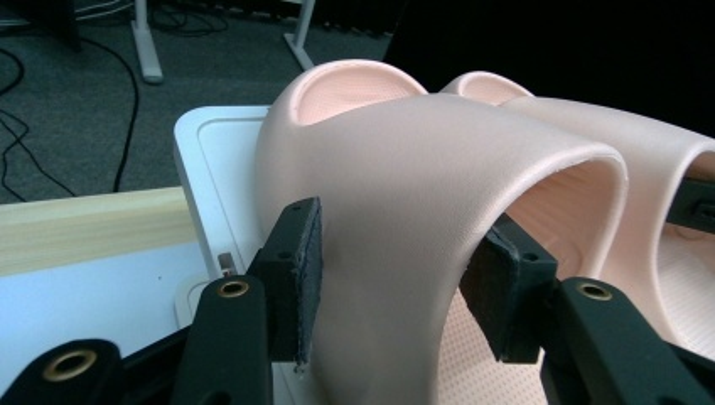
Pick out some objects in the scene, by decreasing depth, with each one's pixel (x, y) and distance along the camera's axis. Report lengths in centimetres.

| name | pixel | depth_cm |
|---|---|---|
| white metal table leg | [295, 41] | 196.1 |
| black cable | [169, 17] | 178.2 |
| white metal table leg | [144, 43] | 152.4 |

